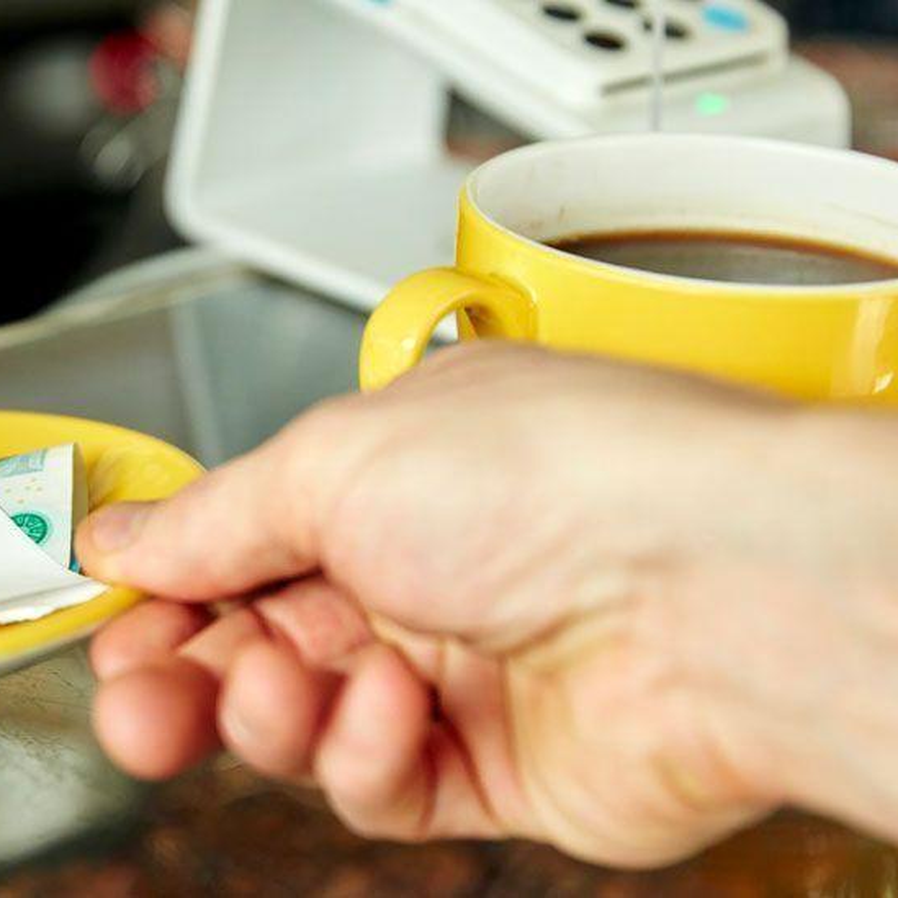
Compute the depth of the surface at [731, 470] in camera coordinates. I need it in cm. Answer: 38 cm.
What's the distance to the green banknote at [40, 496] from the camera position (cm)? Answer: 49 cm.
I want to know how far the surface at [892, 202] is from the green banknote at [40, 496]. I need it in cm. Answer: 18 cm.
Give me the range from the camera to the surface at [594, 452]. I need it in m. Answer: 0.39 m.
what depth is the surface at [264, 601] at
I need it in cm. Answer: 44 cm.
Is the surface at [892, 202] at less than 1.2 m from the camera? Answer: Yes.
